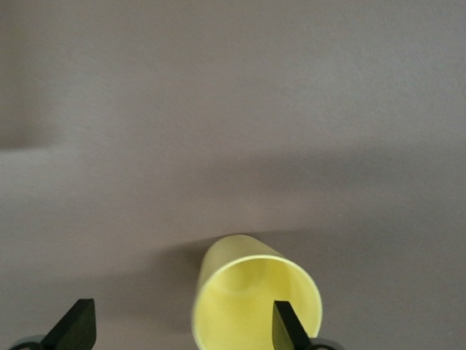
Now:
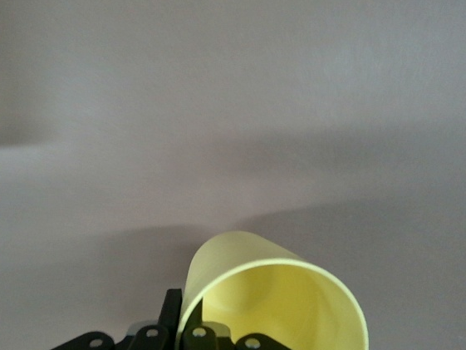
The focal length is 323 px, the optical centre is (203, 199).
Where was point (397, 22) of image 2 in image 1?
[391, 34]
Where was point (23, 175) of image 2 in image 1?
[27, 178]
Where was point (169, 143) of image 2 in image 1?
[171, 147]
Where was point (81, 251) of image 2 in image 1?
[83, 254]
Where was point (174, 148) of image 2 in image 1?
[177, 152]
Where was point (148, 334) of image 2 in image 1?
on the gripper
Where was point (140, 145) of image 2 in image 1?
[144, 149]
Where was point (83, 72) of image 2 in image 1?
[90, 78]
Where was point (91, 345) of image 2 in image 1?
on the gripper
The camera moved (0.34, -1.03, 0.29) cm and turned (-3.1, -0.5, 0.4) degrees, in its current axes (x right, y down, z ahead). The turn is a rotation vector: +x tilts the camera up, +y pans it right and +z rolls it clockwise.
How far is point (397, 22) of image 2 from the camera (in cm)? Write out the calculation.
Match in image 1: (391, 34)
Lens distortion: small
With the camera's turn undone = (391, 34) rotated by (3.1, 0.5, -0.4) degrees = (399, 9)
Shift in y = 9 - 22 = -13 px
Pixels from centre = 9 - 199 = -190 px
Depth = (focal length * move down - pixels from centre * move ahead) / shift = (323 * (-1.03) - (-190) * 0.29) / (-13) = (-332.69 - (-55.1)) / (-13) = -277.59 / (-13) = 21.4 cm
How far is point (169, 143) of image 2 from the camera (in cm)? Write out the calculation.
Match in image 1: (171, 147)
Lens distortion: small
With the camera's turn undone = (171, 147) rotated by (3.1, 0.5, -0.4) degrees = (173, 129)
Shift in y = 129 - 143 = -14 px
Pixels from centre = 129 - 199 = -70 px
Depth = (focal length * move down - pixels from centre * move ahead) / shift = (323 * (-1.03) - (-70) * 0.29) / (-14) = (-332.69 - (-20.3)) / (-14) = -312.39 / (-14) = 22.3 cm
